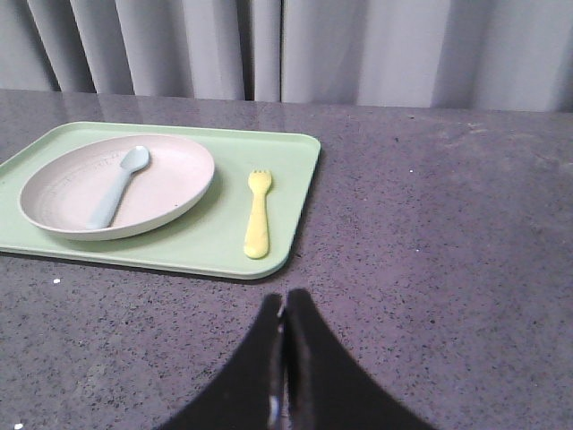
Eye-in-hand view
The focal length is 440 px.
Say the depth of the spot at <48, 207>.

~0.459 m

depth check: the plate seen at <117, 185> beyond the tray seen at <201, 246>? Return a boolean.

True

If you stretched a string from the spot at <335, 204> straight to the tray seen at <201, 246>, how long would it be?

~0.146 m

